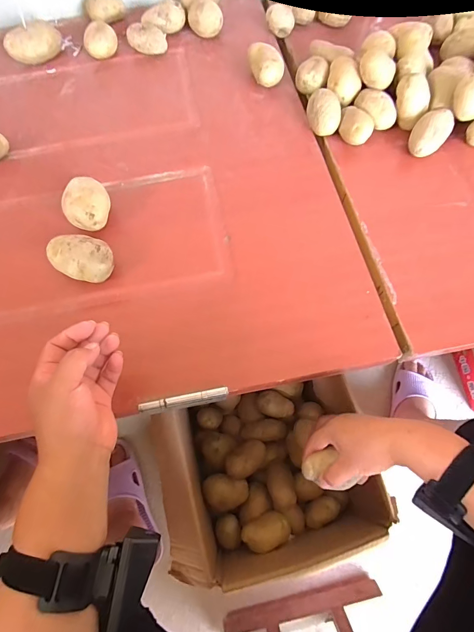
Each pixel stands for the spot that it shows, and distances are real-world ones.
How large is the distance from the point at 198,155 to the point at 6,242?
31.7cm

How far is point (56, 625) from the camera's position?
0.736 feet

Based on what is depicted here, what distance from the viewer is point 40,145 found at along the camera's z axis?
1.792 feet

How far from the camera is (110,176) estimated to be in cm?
51.6

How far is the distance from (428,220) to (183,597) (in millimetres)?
795

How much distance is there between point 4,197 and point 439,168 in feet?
2.17

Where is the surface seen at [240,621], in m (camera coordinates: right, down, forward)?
(0.006, 0.570, 0.609)

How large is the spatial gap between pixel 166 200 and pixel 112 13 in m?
0.43

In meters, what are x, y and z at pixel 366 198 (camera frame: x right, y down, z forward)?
(0.192, -0.174, 0.526)

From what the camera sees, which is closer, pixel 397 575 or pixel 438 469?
pixel 438 469

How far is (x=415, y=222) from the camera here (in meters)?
0.51

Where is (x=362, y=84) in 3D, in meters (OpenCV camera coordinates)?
(0.195, -0.360, 0.558)

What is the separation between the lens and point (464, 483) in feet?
0.99

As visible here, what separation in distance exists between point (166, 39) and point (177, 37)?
0.03 metres

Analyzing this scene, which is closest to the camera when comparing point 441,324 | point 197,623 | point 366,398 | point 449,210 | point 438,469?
point 438,469

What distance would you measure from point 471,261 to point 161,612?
2.607 feet

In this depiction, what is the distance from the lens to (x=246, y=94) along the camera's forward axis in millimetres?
591

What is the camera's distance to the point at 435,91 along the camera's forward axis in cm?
55.4

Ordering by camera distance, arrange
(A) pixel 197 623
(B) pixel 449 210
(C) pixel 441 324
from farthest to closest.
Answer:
1. (A) pixel 197 623
2. (B) pixel 449 210
3. (C) pixel 441 324

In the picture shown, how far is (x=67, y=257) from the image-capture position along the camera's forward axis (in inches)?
16.49

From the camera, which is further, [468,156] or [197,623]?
[197,623]

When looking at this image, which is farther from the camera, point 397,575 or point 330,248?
point 397,575

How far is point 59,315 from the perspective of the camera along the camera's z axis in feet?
1.46
